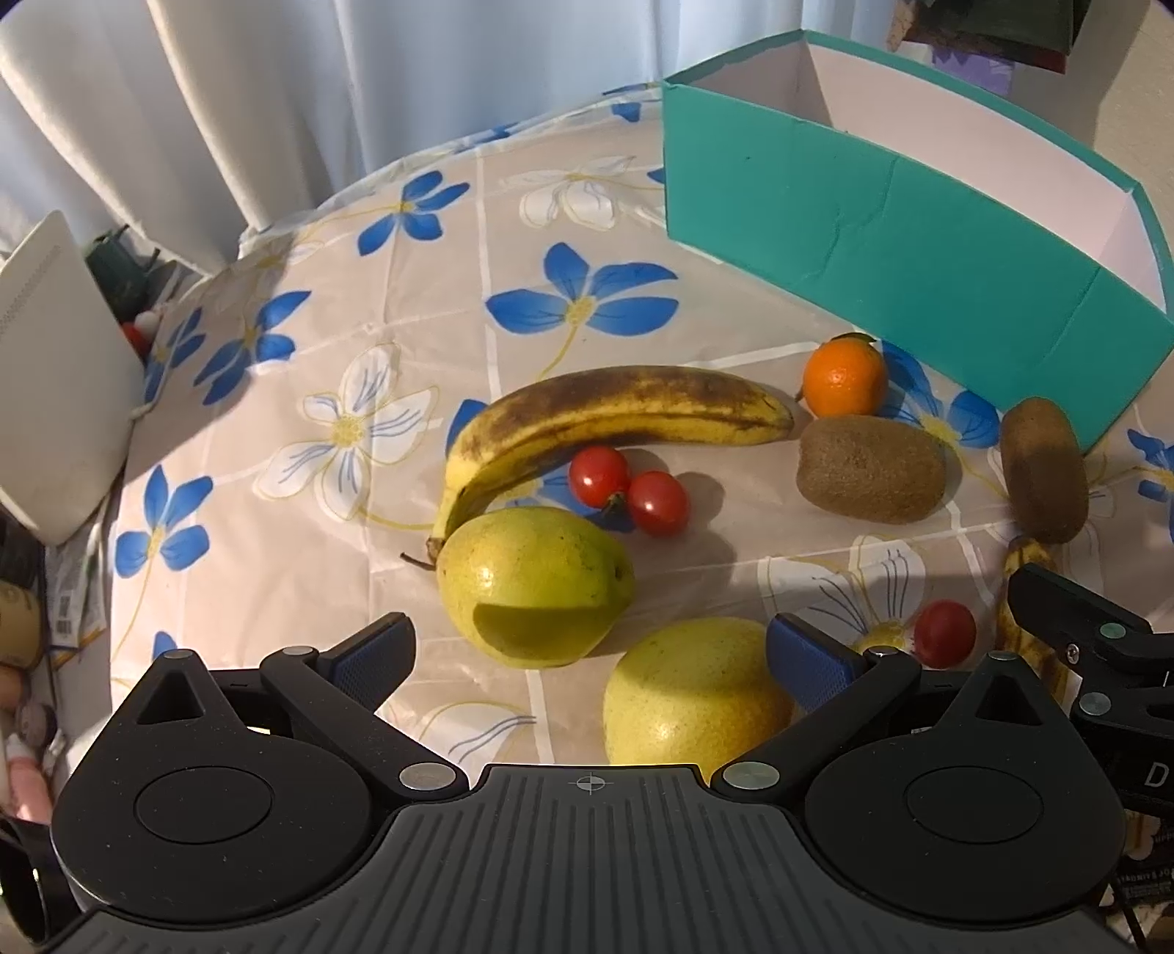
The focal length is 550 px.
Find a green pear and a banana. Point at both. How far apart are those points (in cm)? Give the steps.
Green pear: pixel (536, 584), depth ≈ 16.9 cm
Banana: pixel (536, 425), depth ≈ 23.2 cm
Difference in the image plane ≈ 5.6 cm
Depth difference = 23.2 − 16.9 = 6.3 cm
Distance = √(difference in the image plane² + depth difference²) = √(5.6² + 6.3²) = 8.4 cm
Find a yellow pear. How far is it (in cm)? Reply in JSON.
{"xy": [690, 693], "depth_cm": 15.4}
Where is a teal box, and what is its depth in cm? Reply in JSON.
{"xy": [870, 183], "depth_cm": 20.3}
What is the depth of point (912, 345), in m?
0.257
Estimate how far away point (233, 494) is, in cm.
27.4
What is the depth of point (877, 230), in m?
0.220
